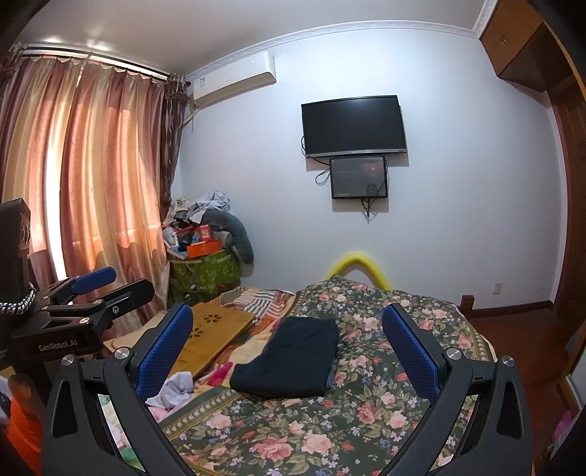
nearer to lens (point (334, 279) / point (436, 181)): point (334, 279)
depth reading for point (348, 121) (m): 1.36
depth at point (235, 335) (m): 0.81
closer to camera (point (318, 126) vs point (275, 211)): point (318, 126)
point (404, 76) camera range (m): 1.18
